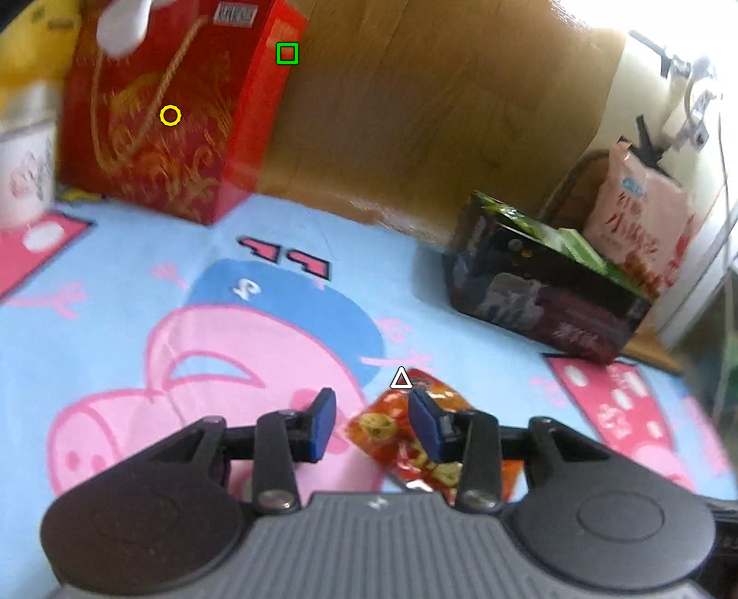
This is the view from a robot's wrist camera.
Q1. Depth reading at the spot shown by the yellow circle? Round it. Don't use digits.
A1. Nineteen centimetres.

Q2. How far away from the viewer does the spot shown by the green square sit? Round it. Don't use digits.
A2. Twenty-two centimetres.

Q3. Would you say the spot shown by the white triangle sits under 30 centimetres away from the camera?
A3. Yes.

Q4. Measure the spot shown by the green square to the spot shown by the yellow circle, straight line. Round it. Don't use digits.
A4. Eleven centimetres.

